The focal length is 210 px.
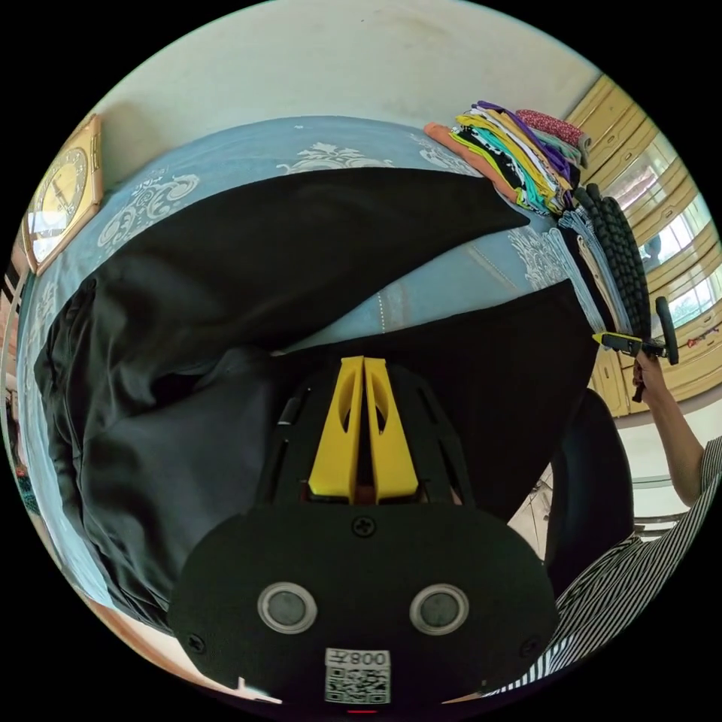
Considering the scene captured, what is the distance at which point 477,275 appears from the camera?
0.925ft

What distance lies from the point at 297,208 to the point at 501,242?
0.39 m

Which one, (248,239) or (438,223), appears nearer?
(248,239)

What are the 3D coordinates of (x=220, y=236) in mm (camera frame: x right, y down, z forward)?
(-174, -156, 189)

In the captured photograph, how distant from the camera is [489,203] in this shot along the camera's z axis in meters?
0.36

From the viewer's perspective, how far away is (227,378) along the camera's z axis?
5.25 inches

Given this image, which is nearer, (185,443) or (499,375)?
(185,443)

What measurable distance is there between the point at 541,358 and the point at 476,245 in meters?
0.22

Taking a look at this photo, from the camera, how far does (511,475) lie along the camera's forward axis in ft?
0.62

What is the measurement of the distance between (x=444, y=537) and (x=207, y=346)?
0.18 m

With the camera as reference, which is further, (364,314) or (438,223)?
(438,223)

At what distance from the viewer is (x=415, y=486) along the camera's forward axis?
6.1cm

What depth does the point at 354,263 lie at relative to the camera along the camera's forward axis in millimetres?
221

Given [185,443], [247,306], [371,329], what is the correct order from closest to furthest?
[185,443] → [247,306] → [371,329]

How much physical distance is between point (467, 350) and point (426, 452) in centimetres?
18.3

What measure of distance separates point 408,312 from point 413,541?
0.22m

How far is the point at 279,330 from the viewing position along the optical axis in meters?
0.18

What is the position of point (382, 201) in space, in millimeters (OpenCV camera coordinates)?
(25, -247, 261)

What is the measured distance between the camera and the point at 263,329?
16.9 centimetres

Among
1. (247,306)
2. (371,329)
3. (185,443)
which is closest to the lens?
(185,443)

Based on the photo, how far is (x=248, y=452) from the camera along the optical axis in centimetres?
13.4

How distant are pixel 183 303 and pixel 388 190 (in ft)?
1.10

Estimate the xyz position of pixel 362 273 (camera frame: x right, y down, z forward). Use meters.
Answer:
(-0.003, -0.104, 0.222)
